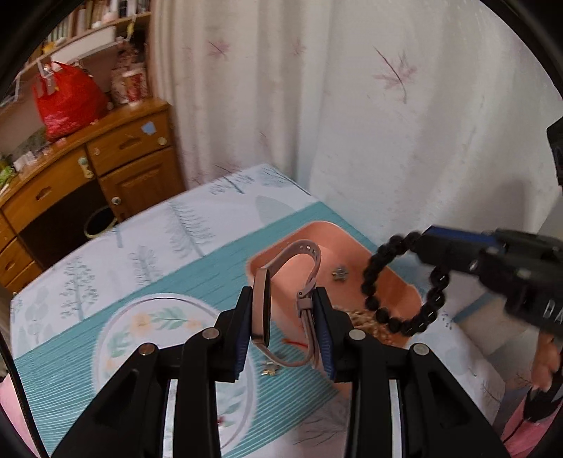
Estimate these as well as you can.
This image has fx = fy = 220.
> How much is the distance from the spot at (448,205) to the spot at (388,205)?
A. 9.1 cm
B. 4.3 cm
A
> depth check: the spot at (264,103) vs the spot at (448,205), which is farther
A. the spot at (264,103)
B. the spot at (448,205)
A
> From the camera, how far is the spot at (332,327)?
A. 5.0 cm
B. 8.2 cm
B
> I'd like to know the distance between the spot at (332,327) and the spot at (383,207).
A. 23.7 cm
B. 42.1 cm
C. 74.8 cm
D. 132.8 cm
A
> So is the spot at (388,205) further from the camera than 60 cm, would you say?
A. No
B. Yes
A
> distance from camera to the spot at (239,60)?
A. 35.5 cm
B. 52.8 cm
A
> What's the distance from my viewpoint to the spot at (383,207)?
A. 27.1 cm
B. 14.4 cm
A
> How far off is the spot at (242,246) from whoever took this picture?
A. 18.2 cm
B. 11.4 cm
C. 28.9 cm
D. 46.0 cm
C
